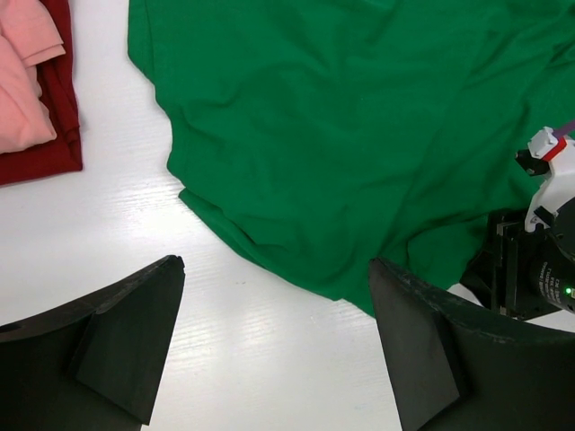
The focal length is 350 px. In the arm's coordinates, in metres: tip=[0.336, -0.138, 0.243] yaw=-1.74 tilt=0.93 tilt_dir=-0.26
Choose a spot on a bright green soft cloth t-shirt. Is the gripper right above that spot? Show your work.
Bright green soft cloth t-shirt: at (350, 132)
Where the gripper would land: (260, 243)
Gap right in the image ~ 0.097 m
Gap up in the image ~ 0.117 m
Image right, in the arm's axes = (cos(yaw), sin(yaw)) = (cos(-1.74), sin(-1.74)) = (-0.168, -0.986)
Image up, in the arm's axes = (-sin(yaw), cos(yaw)) = (0.986, -0.168)
Move = gap right * image right + gap up * image up = 0.097 * (-0.168, -0.986) + 0.117 * (0.986, -0.168) = (0.099, -0.115) m
Target = tip + move = (0.336, -0.138) + (0.099, -0.115) = (0.435, -0.253) m
Distance to move = sqrt(0.099**2 + (-0.115)**2) = 0.152 m
Lined up (within 0.02 m)? 0.152 >= 0.02, so no
